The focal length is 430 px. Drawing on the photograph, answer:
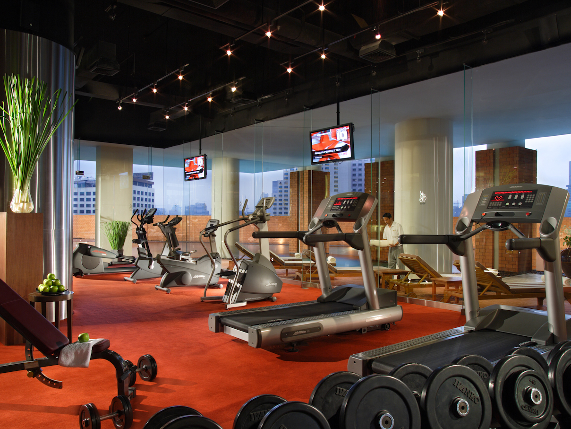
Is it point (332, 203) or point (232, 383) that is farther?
point (332, 203)

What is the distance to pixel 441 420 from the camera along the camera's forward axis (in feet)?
5.67

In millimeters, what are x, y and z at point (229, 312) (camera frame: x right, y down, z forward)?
(-534, 937, 4075)

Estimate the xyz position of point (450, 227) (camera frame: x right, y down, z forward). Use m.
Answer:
(2.68, 0.21, 6.93)

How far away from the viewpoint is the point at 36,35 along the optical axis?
448cm

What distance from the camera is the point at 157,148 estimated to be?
11.5 meters

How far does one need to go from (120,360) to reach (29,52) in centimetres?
361

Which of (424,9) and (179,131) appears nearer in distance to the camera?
(424,9)

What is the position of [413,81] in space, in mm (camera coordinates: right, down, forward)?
(1768, -1847, 5909)

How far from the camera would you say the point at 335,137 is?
6.50 metres

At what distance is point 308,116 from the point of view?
7.69 meters

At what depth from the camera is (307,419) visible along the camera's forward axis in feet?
4.98

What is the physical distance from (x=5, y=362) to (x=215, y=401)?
1.88 m

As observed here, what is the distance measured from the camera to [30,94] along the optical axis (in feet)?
12.7

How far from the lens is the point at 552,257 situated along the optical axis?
289cm

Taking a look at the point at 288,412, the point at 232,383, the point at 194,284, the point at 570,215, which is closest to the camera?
the point at 288,412

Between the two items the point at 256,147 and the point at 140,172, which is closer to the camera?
the point at 256,147

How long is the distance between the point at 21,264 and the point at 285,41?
414 cm

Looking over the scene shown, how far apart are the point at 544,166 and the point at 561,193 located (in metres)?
2.30

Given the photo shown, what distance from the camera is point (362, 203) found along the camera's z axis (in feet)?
13.8

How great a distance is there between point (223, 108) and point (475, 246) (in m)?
6.10

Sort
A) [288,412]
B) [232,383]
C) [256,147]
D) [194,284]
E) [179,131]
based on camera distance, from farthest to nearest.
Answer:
[179,131], [256,147], [194,284], [232,383], [288,412]

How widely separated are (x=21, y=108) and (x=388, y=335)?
399 cm
